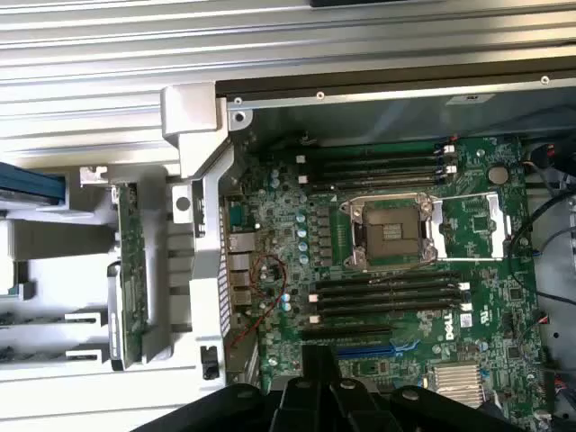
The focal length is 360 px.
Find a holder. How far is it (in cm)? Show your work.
Pixel: (54, 243)
Opposite edges: (57, 223), (57, 257)
Size in the image = 257 - 223 = 34 px
Physical size ~ 2.8 cm
Depth = focal length * physical size / size in the image = 360 * 2.8 / 34 = 29.6 cm
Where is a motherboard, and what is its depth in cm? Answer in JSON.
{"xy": [468, 224], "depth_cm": 36.2}
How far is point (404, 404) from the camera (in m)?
0.096
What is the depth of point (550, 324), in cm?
35.8
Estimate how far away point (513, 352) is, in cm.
35.5
